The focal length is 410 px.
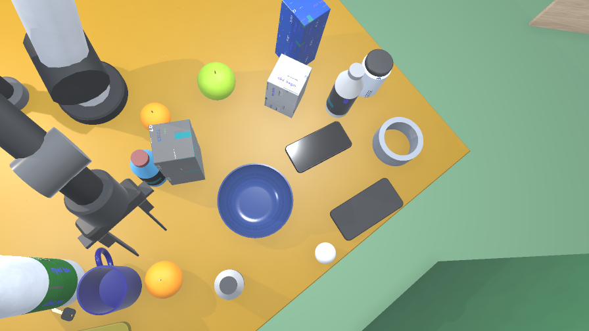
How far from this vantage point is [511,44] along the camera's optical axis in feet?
5.947

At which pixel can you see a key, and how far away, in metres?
[66, 313], 0.776 metres

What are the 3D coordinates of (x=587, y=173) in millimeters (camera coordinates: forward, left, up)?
(1698, -1202, -31)

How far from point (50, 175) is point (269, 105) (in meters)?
0.541

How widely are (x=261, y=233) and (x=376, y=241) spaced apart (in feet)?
2.631

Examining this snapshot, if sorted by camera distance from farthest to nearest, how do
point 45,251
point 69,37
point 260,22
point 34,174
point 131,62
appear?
1. point 260,22
2. point 131,62
3. point 45,251
4. point 69,37
5. point 34,174

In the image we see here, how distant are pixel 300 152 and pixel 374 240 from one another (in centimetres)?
75.2

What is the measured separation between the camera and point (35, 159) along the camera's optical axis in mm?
427

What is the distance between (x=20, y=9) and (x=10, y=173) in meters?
0.395

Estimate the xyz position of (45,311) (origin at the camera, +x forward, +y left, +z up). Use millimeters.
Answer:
(776, 467, -275)

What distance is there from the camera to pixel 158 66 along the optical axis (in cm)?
92.3

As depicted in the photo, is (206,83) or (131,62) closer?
(206,83)

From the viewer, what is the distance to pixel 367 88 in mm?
913

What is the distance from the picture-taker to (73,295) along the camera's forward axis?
0.753 metres

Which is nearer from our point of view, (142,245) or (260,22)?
(142,245)

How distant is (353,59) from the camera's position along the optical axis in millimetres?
982

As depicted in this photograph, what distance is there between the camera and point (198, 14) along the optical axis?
965 millimetres

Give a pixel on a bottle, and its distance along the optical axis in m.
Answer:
(345, 90), 0.815 m

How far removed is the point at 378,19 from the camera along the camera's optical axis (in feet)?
5.798
